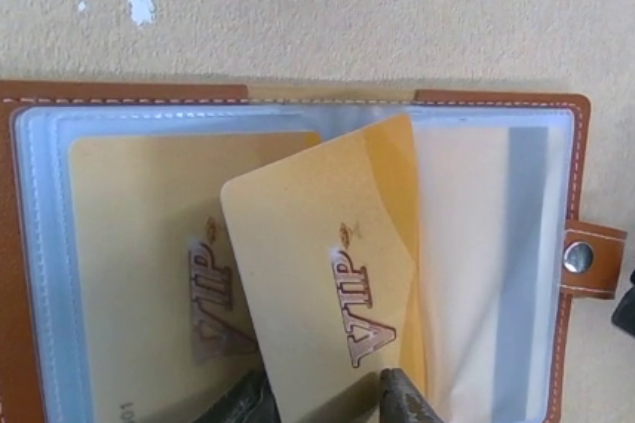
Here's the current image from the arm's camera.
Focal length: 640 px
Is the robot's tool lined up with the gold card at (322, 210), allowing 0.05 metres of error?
Yep
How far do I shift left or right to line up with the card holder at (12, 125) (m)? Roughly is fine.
left by 0.06
